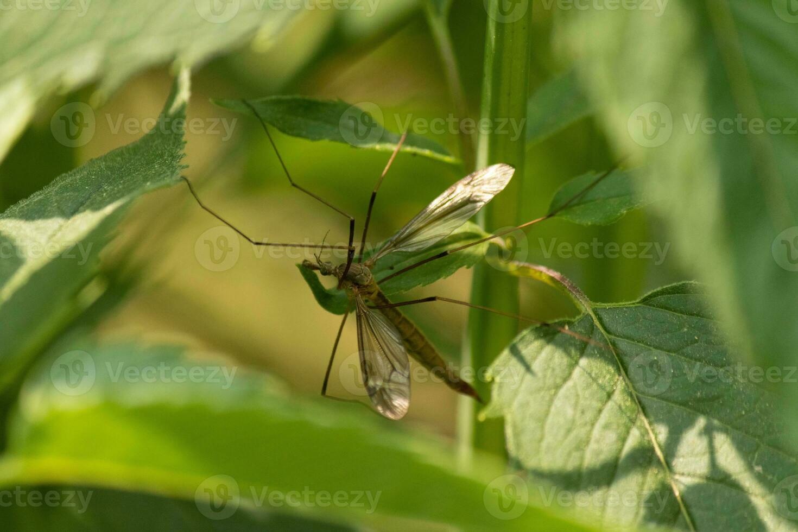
- the green leaf at (335, 124) longest visible dimension: 0.026m
- the crane fly at (366, 291) aperture needed: 0.033m
